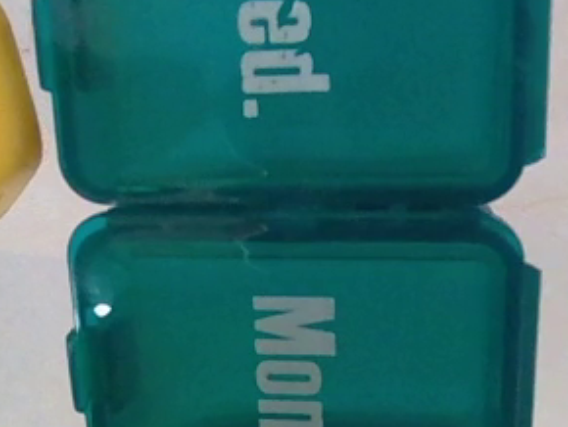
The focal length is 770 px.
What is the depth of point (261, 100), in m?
0.061
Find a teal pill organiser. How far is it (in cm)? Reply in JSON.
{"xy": [286, 16], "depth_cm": 5.9}
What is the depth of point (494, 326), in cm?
6.4
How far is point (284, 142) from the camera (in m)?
0.062
